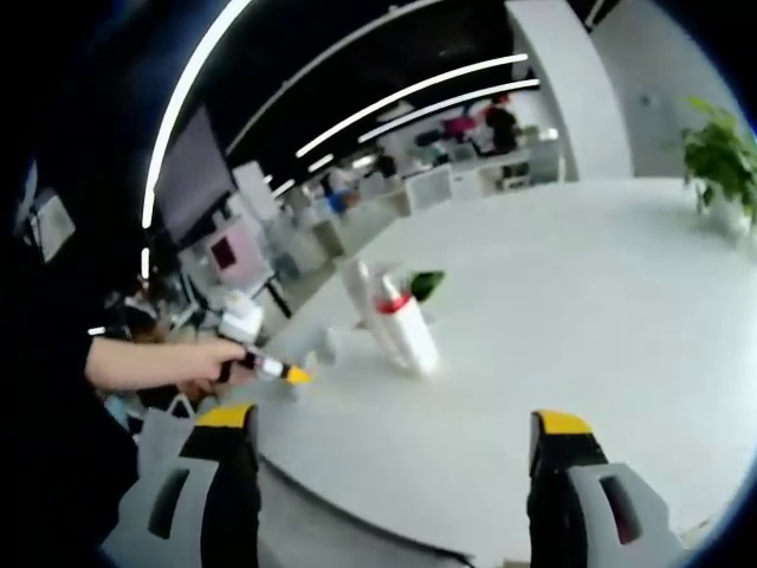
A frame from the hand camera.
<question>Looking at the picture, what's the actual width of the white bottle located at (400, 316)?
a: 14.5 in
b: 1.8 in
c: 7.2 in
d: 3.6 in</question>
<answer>b</answer>
